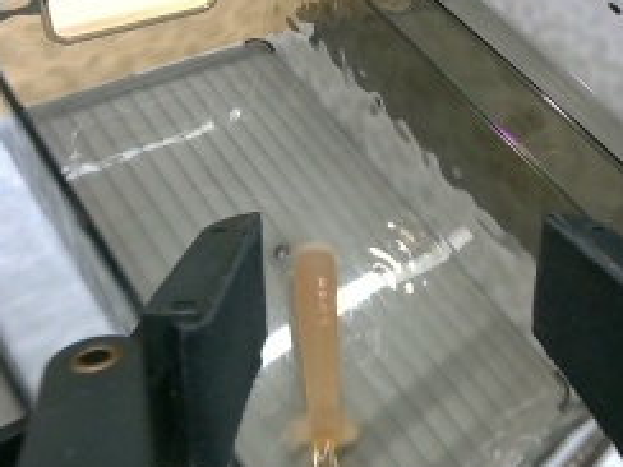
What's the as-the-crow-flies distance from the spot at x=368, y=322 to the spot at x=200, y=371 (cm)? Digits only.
17.8
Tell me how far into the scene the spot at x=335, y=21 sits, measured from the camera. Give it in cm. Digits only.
27.1
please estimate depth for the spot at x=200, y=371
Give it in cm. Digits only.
7.2
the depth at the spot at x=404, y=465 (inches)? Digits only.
8.4
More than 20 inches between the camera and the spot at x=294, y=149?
No.
